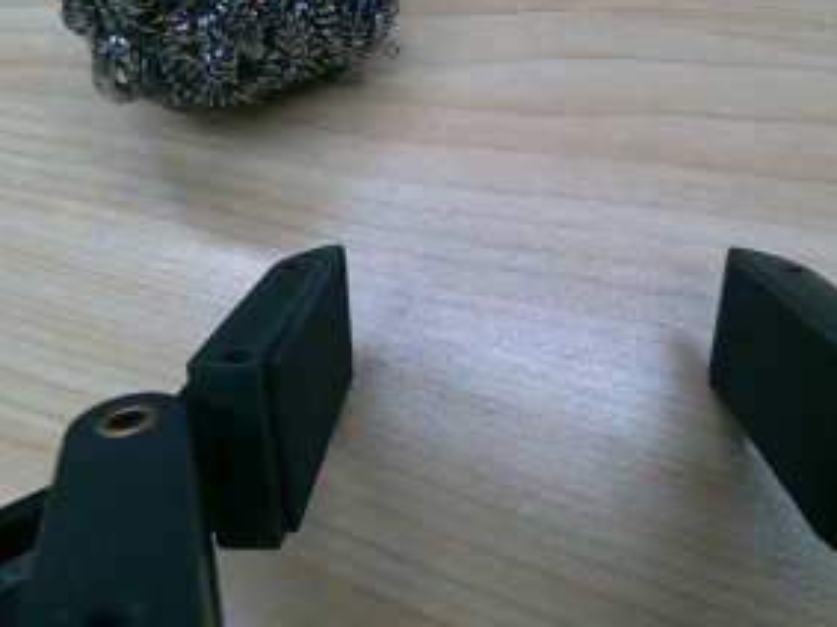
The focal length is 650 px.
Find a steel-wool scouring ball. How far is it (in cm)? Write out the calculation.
Pixel: (223, 10)
Endpoints: (63, 13), (394, 13)
Size in the image = 394 - 63 = 331 px
Actual size ≈ 5.6 cm
Distance = focal length × actual size / size in the image = 650 × 5.6 / 331 = 11.0 cm
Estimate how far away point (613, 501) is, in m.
0.098
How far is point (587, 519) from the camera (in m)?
0.097
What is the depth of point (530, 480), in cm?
10.0
